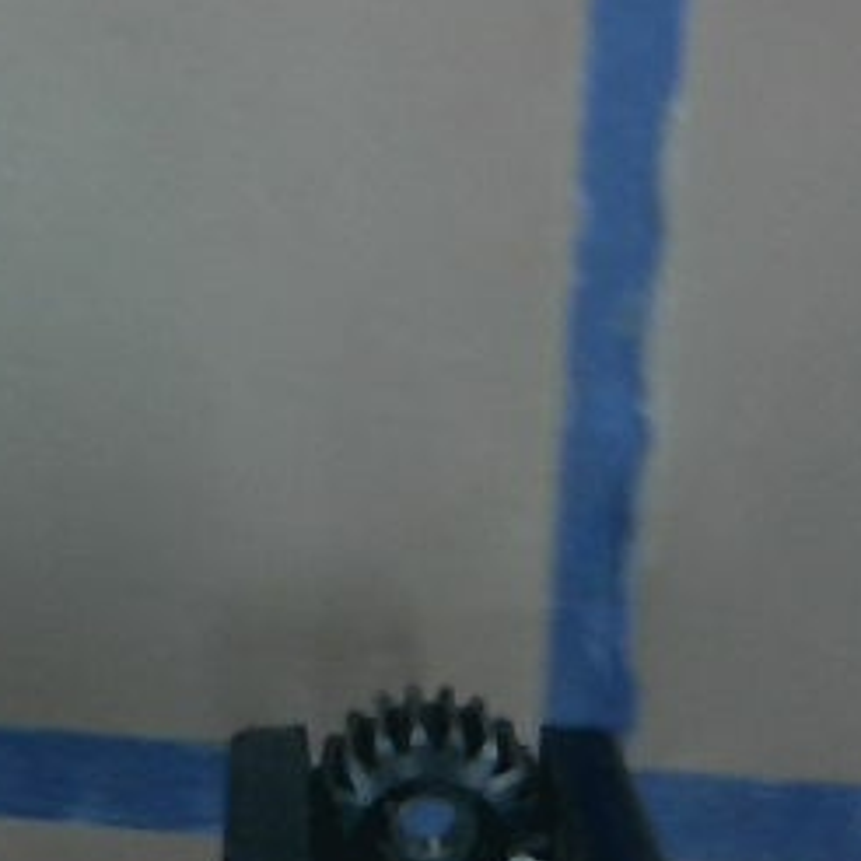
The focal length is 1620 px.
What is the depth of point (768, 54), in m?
0.166
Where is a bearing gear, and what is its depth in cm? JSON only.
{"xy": [432, 782], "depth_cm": 14.7}
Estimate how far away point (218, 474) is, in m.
0.171
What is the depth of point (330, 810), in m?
0.145
